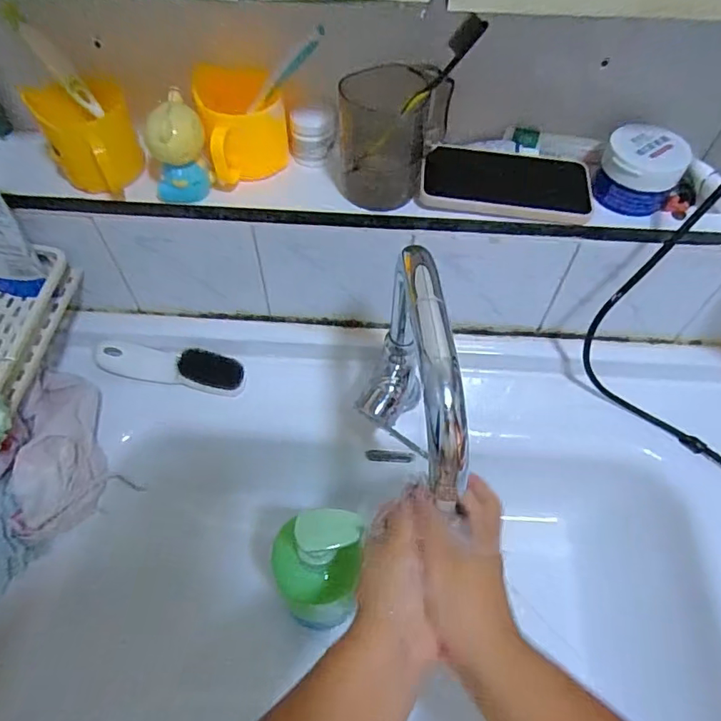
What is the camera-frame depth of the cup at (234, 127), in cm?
46.9
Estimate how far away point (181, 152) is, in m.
0.416
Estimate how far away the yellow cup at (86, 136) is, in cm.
45.2
